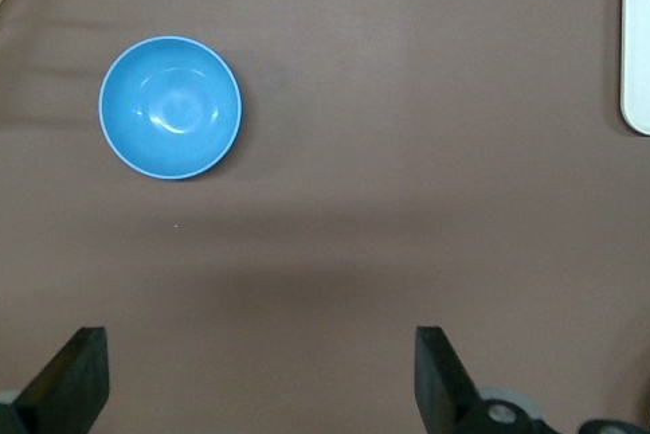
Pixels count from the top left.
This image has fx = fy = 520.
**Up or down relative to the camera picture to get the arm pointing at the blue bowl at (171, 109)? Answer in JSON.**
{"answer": "up"}

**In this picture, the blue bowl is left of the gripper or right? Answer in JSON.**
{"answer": "left"}

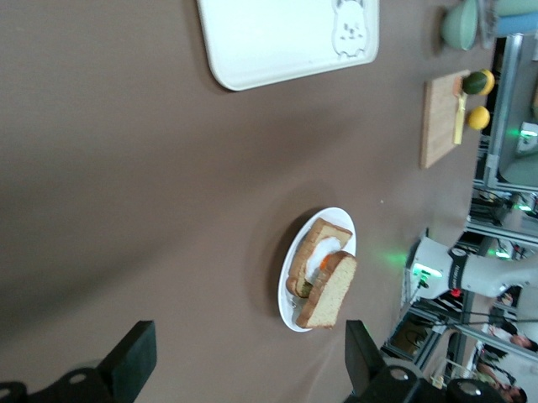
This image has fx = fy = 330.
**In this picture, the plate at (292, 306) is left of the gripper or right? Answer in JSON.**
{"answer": "right"}

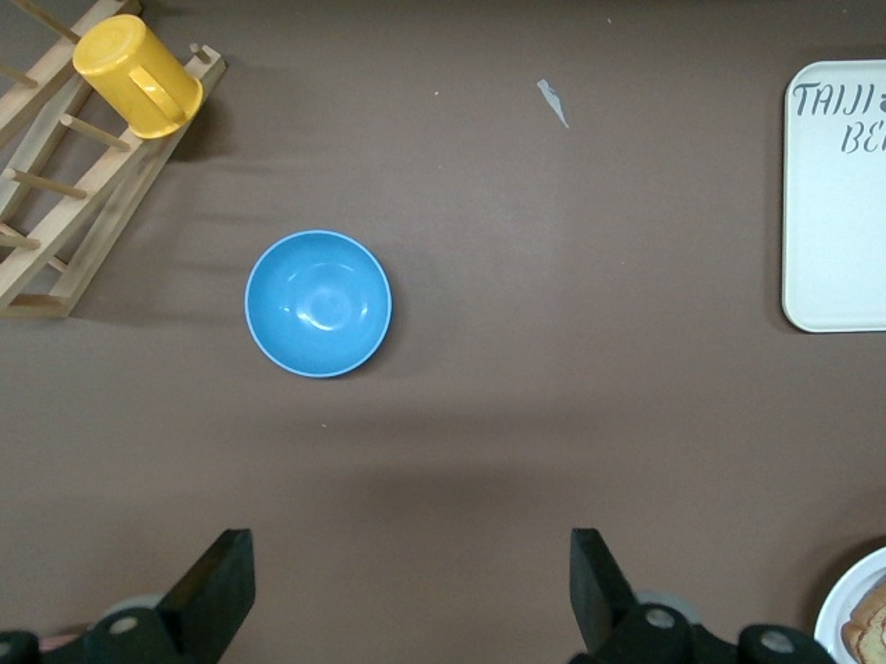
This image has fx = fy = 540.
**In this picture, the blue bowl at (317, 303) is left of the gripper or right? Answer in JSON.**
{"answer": "left"}

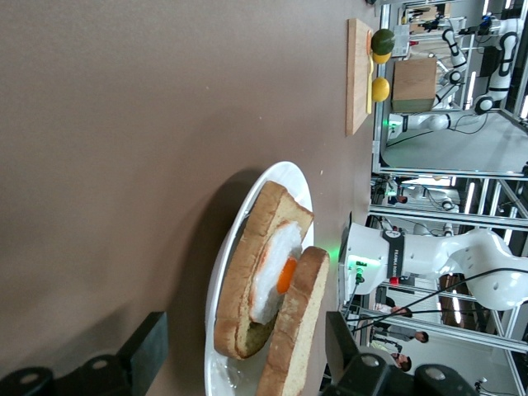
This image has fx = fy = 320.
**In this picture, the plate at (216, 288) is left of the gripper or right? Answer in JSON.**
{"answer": "left"}

